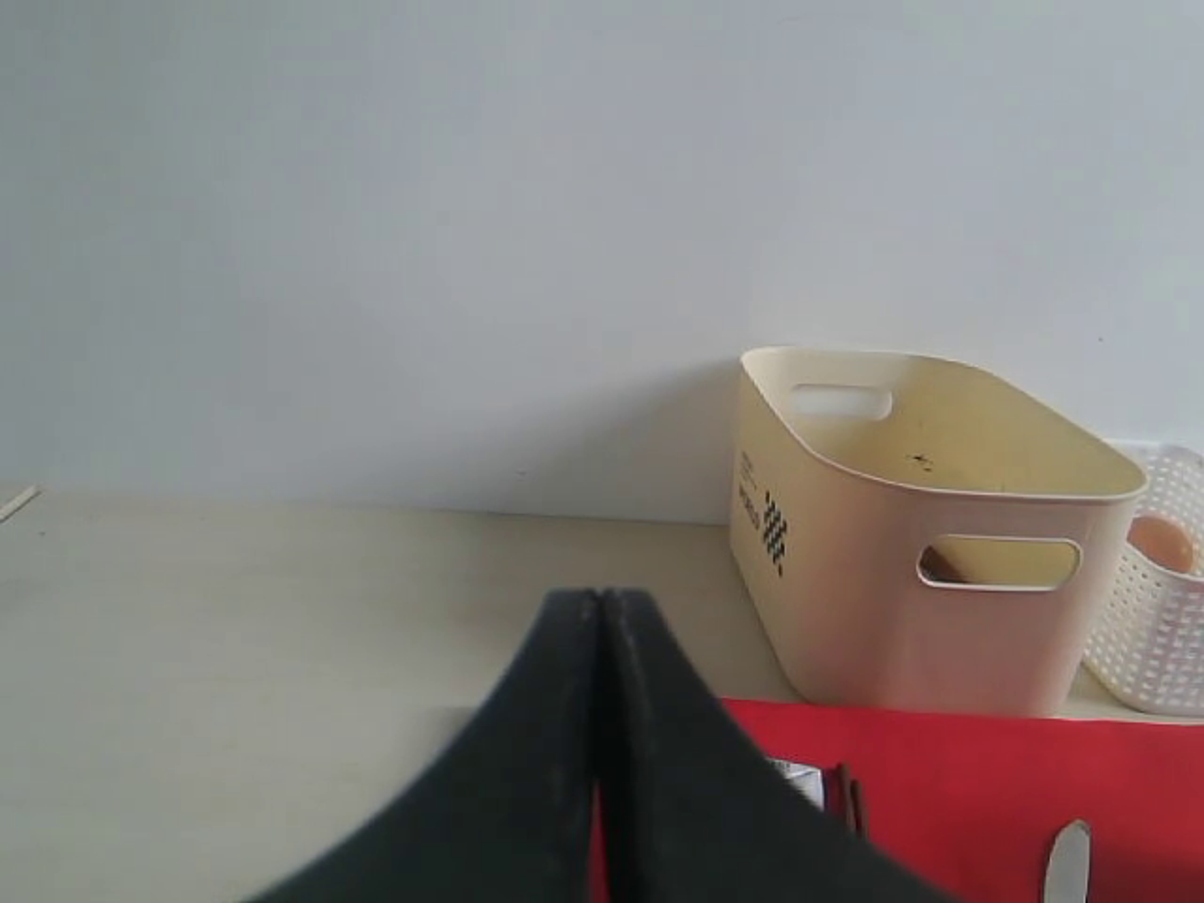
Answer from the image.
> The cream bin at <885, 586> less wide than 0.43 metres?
Yes
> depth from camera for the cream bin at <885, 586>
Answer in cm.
It's about 44.8 centimetres away.
